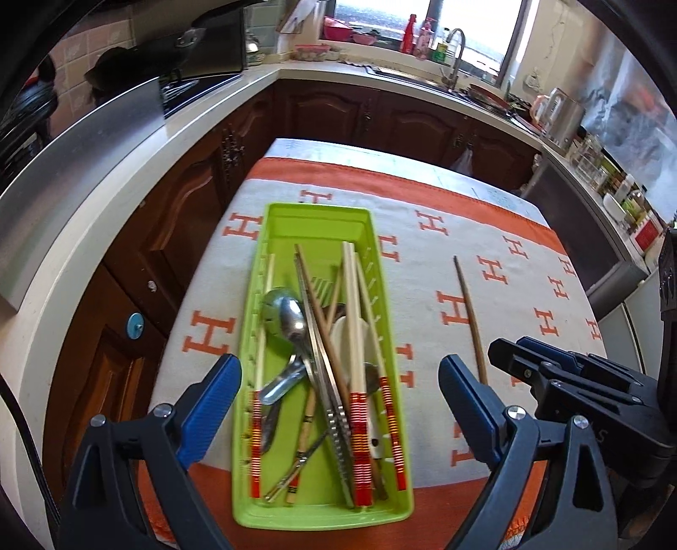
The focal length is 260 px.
Of the point at 189,126 and the spoon at 292,321, nearest the camera position is the spoon at 292,321.
Of the point at 336,129 and the point at 351,406, nearest the camera position is the point at 351,406.
Of the point at 301,118 and the point at 157,246, nearest the camera position is the point at 157,246.
Of the point at 491,136 and the point at 160,246, nearest the camera position is the point at 160,246.
The 3D distance between the point at 351,406 and the spoon at 292,321 comes to 0.086 meters.
